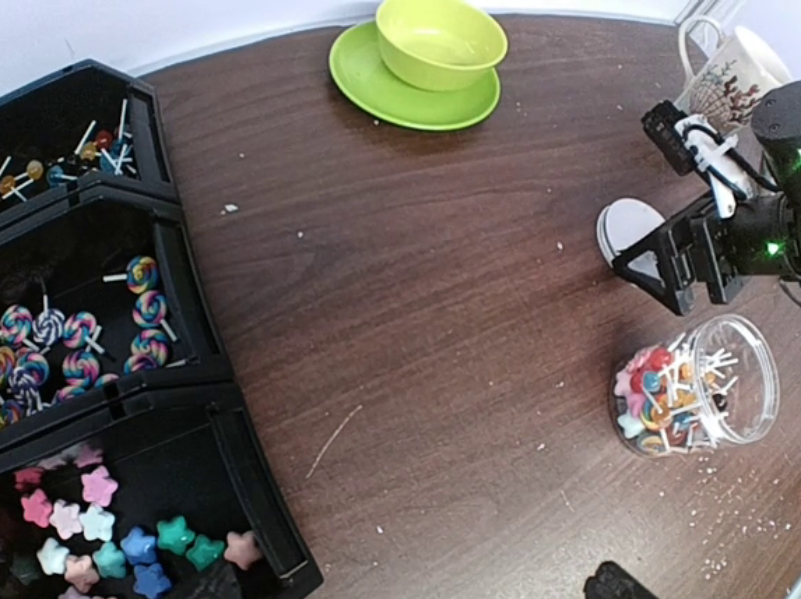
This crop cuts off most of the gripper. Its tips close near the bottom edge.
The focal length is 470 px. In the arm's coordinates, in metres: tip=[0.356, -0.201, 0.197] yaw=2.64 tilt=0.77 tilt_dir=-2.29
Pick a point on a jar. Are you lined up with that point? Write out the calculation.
Jar: at (696, 391)
Spot straight below the gripper: (348, 534)
Gap right in the picture ≈ 0.198 m
Gap up in the picture ≈ 0.078 m
Picture right, in the arm's axes = (cos(yaw), sin(yaw)) = (cos(2.64), sin(2.64)) = (-0.877, 0.481)
Picture up, in the arm's axes = (-sin(yaw), cos(yaw)) = (-0.481, -0.877)
Move = gap right × picture right + gap up × picture up = 0.198 × (-0.877, 0.481) + 0.078 × (-0.481, -0.877) = (-0.211, 0.027) m
Target = tip + move = (0.356, -0.201) + (-0.211, 0.027) = (0.145, -0.174) m
Length of the move = √((-0.211)² + 0.027²) = 0.213 m
Lined up (within 0.02 m)? 0.213 ≥ 0.02, so no
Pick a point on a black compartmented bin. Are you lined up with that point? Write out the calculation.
Black compartmented bin: at (183, 454)
Spot straight below the gripper: (348, 534)
Gap right in the picture ≈ -0.101 m
Gap up in the picture ≈ 0.041 m
Picture right, in the arm's axes = (cos(yaw), sin(yaw)) = (cos(2.64), sin(2.64)) = (-0.877, 0.481)
Picture up, in the arm's axes = (-sin(yaw), cos(yaw)) = (-0.481, -0.877)
Move = gap right × picture right + gap up × picture up = -0.101 × (-0.877, 0.481) + 0.041 × (-0.481, -0.877) = (0.069, -0.085) m
Target = tip + move = (0.356, -0.201) + (0.069, -0.085) = (0.425, -0.286) m
Length of the move = √(0.069² + (-0.085)²) = 0.109 m
Lined up (within 0.02 m)? 0.109 ≥ 0.02, so no
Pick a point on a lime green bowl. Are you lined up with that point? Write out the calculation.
Lime green bowl: at (439, 45)
Spot straight below the gripper: (348, 534)
Gap right in the picture ≈ 0.055 m
Gap up in the picture ≈ 0.405 m
Picture right, in the arm's axes = (cos(yaw), sin(yaw)) = (cos(2.64), sin(2.64)) = (-0.877, 0.481)
Picture up, in the arm's axes = (-sin(yaw), cos(yaw)) = (-0.481, -0.877)
Move = gap right × picture right + gap up × picture up = 0.055 × (-0.877, 0.481) + 0.405 × (-0.481, -0.877) = (-0.243, -0.329) m
Target = tip + move = (0.356, -0.201) + (-0.243, -0.329) = (0.113, -0.530) m
Length of the move = √((-0.243)² + (-0.329)²) = 0.409 m
Lined up (within 0.02 m)? 0.409 ≥ 0.02, so no
